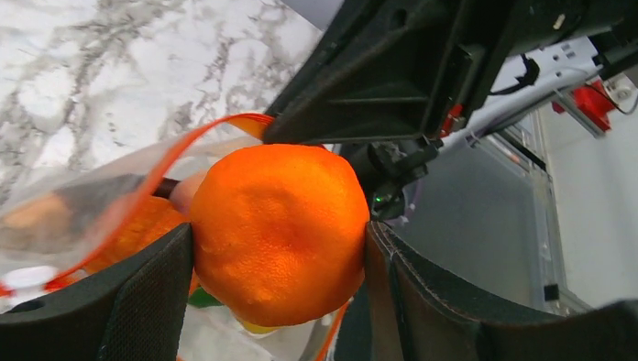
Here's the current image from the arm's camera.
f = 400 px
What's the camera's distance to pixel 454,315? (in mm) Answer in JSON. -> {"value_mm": 66}
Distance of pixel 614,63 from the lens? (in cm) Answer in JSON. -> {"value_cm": 43}
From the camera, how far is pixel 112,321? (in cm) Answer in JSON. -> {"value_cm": 8}
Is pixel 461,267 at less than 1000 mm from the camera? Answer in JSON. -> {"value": true}
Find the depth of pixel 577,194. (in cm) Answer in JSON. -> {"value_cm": 230}
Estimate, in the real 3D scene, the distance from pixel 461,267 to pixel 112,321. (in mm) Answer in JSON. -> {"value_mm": 656}
